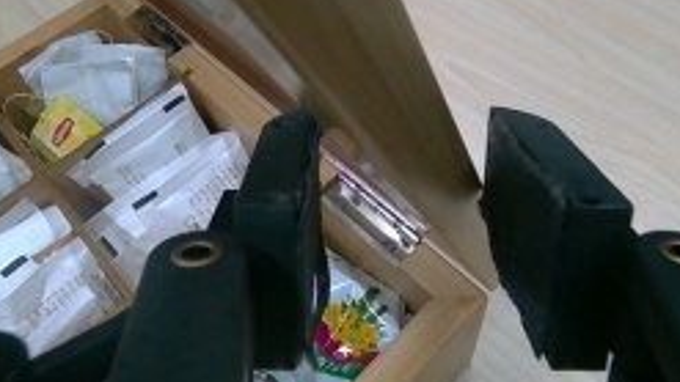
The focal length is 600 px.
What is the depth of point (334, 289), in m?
0.21
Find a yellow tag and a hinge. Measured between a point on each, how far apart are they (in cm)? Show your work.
Yellow tag: pixel (67, 127), depth ≈ 25.6 cm
Hinge: pixel (389, 229), depth ≈ 20.2 cm
Difference in the image plane ≈ 13.8 cm
Depth difference = 25.6 - 20.2 = 5.4 cm
Straight-line distance = √(difference in the image plane² + depth difference²) = √(13.8² + 5.4²) = 14.8 cm
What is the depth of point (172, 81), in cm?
26.3
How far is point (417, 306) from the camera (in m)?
0.20
